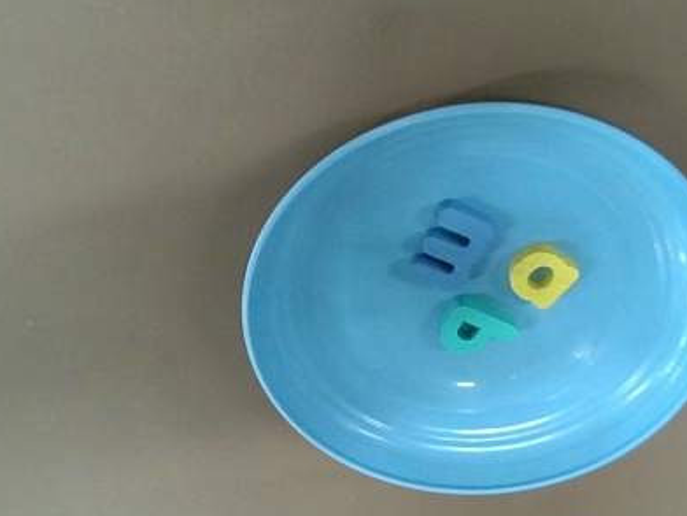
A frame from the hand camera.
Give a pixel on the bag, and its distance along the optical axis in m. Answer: I can't find the bag in this picture.
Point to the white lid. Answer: I don't see any white lid in this image.
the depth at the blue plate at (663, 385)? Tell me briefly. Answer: It's roughly 0.287 m from the lens.
